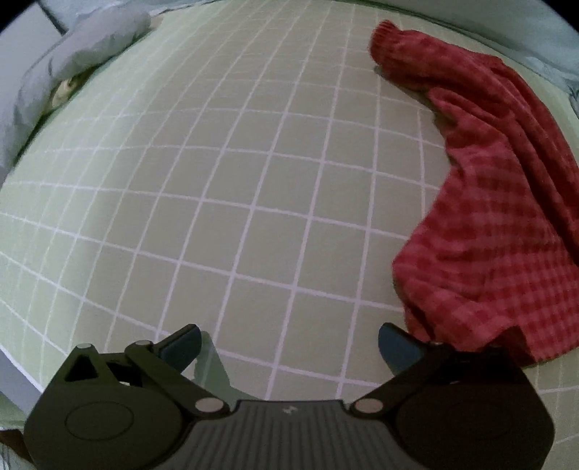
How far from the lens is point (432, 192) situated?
6.71 inches

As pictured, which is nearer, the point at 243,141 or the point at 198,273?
the point at 198,273

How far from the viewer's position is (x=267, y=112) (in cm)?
19.9

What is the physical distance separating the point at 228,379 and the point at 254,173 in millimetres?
133

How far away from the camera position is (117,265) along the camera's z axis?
162 millimetres

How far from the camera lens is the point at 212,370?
0.139m

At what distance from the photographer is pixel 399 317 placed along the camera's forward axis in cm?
14.5

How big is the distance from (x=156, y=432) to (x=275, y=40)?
1.191ft

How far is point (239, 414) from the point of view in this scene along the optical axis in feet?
0.185

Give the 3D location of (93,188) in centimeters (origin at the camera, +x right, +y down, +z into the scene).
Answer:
(-17.3, -6.5, 18.6)

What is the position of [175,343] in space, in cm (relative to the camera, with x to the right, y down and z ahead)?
(-4.9, 3.5, 10.6)

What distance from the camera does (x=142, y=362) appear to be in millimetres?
76

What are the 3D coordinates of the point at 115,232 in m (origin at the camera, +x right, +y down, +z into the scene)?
(-0.129, -0.022, 0.170)

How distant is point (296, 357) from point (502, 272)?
5.79 inches

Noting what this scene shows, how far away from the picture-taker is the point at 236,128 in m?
0.193

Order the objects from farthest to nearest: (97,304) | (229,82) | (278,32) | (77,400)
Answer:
1. (278,32)
2. (229,82)
3. (97,304)
4. (77,400)

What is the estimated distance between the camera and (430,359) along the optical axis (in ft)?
0.260

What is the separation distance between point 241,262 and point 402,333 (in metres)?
0.097

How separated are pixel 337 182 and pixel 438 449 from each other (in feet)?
0.537

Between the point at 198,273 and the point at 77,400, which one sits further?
the point at 198,273

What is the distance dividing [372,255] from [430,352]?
8.2 centimetres

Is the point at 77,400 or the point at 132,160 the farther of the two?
the point at 132,160

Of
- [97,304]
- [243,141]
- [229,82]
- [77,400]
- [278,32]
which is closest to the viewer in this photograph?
[77,400]
